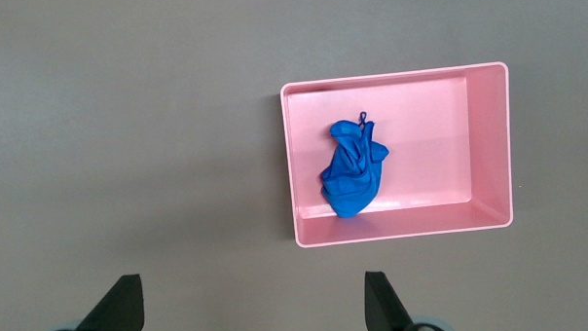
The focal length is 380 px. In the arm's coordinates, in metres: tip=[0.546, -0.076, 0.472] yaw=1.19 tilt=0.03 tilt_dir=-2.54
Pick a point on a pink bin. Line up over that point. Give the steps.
Pink bin: at (393, 234)
Spot straight below the gripper: (276, 149)
Gap right in the picture ≈ 0.176 m
Gap up in the picture ≈ -0.120 m
Picture right, in the arm's axes = (cos(yaw), sin(yaw)) = (cos(1.19), sin(1.19)) = (0.372, 0.928)
Picture up, in the arm's axes = (-sin(yaw), cos(yaw)) = (-0.928, 0.372)
Move = gap right × picture right + gap up × picture up = 0.176 × (0.372, 0.928) + (-0.120) × (-0.928, 0.372) = (0.177, 0.119) m
New position = tip + move = (0.546, -0.076) + (0.177, 0.119) = (0.723, 0.043) m
Distance to move = √(0.177² + 0.119²) = 0.213 m
Already lined up (within 0.02 m)? 0.213 ≥ 0.02, so no
